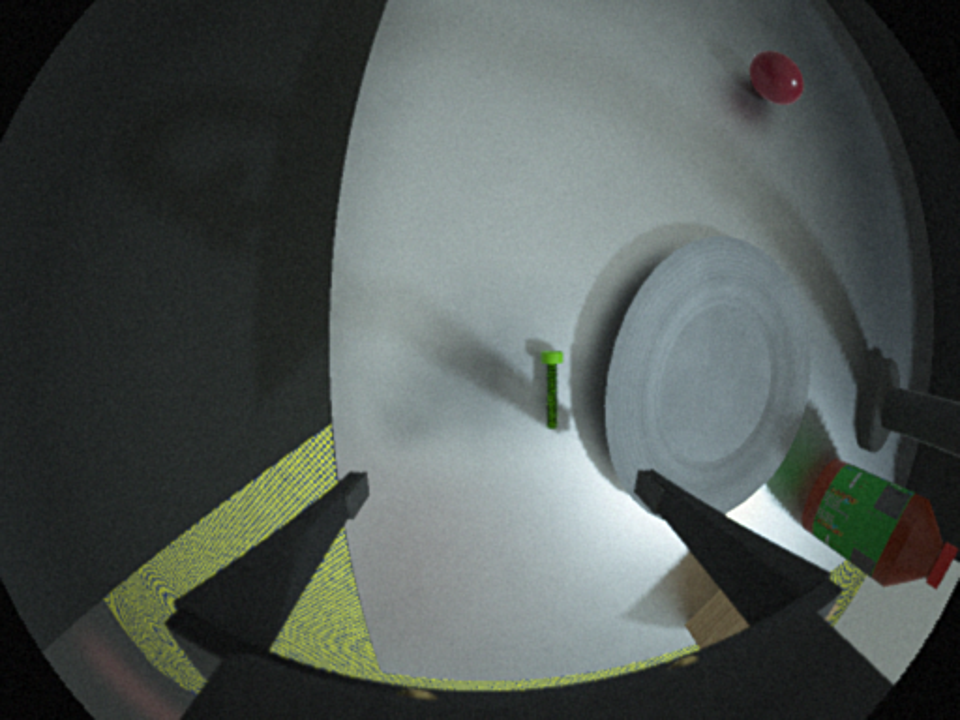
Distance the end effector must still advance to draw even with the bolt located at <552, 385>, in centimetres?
2 centimetres

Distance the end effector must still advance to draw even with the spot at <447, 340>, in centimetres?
3 centimetres

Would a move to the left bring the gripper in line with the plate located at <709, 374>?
no

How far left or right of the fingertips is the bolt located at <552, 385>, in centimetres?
2 centimetres to the right

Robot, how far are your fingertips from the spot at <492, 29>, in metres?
0.23 metres

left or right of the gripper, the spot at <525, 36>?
right

